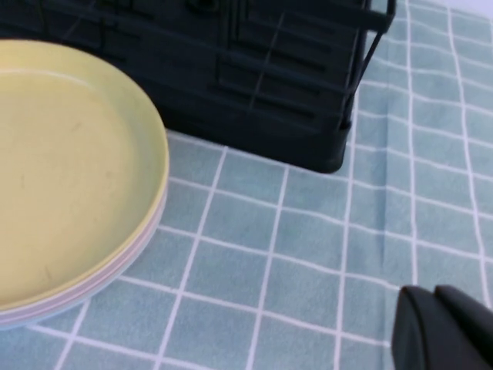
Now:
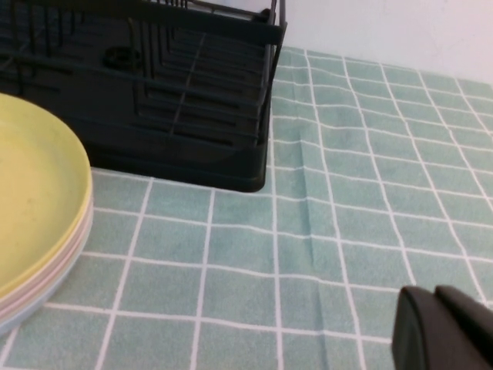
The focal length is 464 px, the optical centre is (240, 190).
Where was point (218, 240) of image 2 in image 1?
[287, 226]
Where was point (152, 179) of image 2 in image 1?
[226, 149]
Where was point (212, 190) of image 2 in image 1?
[286, 167]
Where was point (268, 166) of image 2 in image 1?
[348, 144]
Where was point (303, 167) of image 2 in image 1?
[387, 149]
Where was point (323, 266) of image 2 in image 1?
[393, 268]
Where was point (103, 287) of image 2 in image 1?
[172, 265]
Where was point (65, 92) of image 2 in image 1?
[146, 40]
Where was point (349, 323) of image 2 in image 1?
hidden
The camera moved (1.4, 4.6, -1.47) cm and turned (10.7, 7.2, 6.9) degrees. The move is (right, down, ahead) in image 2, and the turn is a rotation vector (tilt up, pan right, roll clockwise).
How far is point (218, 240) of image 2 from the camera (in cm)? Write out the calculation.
Same point in image 1: (287, 226)
Lens distortion: small
Without the rotation = (287, 226) rotated by (-10.7, -7.2, -6.9) degrees = (238, 312)
Disparity in y = 312 - 240 = 72 px
Pixels from centre = 312 - 190 = 122 px
Depth = (focal length * move down - pixels from centre * move ahead) / disparity = (464 * 4.6 - 122 * (-1.47)) / 72 = (2134.4 - (-179.34)) / 72 = 2313.74 / 72 = 32.1 cm
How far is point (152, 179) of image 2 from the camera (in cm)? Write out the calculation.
Same point in image 1: (226, 149)
Lens distortion: small
Without the rotation = (226, 149) rotated by (-10.7, -7.2, -6.9) degrees = (167, 241)
Disparity in y = 241 - 179 = 62 px
Pixels from centre = 241 - 190 = 51 px
Depth = (focal length * move down - pixels from centre * move ahead) / disparity = (464 * 4.6 - 51 * (-1.47)) / 62 = (2134.4 - (-74.97)) / 62 = 2209.37 / 62 = 35.6 cm
